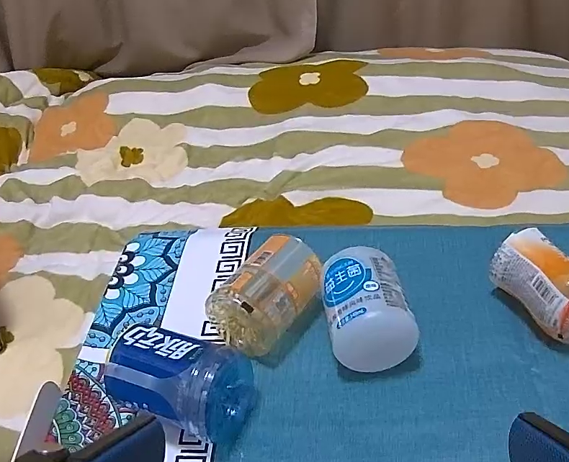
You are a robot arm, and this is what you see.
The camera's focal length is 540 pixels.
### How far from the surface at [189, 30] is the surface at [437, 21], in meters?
0.697m

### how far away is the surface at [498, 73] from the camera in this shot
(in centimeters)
118.3cm

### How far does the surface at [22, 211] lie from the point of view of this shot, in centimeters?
98.2cm

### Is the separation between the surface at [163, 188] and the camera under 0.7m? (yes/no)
No

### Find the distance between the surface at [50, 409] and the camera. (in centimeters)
35.9cm

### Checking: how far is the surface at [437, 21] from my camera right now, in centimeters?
141.7cm

